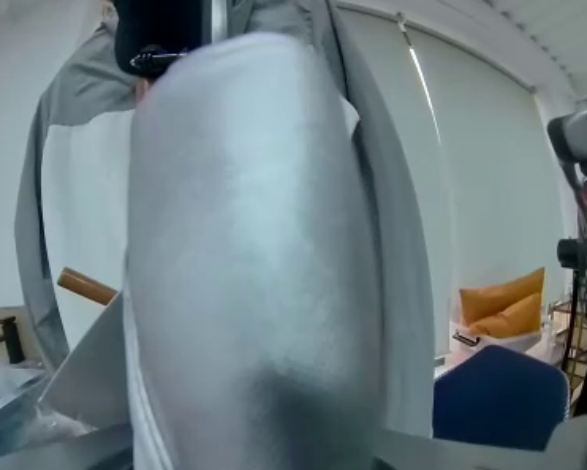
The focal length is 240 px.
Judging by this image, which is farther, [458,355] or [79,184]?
[458,355]

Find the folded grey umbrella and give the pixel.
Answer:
(239, 329)

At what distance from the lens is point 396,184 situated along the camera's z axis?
0.213 metres

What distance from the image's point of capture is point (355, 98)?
22.6 centimetres

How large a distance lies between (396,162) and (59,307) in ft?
1.327

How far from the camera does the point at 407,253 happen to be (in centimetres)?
20.3

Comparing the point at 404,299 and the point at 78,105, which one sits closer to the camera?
the point at 404,299

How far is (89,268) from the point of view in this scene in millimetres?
218

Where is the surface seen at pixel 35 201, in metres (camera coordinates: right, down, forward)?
(-0.338, -0.069, 0.214)

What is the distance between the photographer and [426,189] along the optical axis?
123.7cm

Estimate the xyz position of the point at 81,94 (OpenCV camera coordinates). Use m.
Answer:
(-0.317, -0.253, 0.278)

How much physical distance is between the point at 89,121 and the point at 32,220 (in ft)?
0.564

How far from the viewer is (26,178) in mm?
215

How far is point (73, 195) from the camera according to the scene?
0.236 meters

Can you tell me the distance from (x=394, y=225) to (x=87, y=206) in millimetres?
346

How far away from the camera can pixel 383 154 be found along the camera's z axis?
21.7 cm

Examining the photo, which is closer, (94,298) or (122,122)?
(94,298)

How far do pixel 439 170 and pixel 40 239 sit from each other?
5.242ft
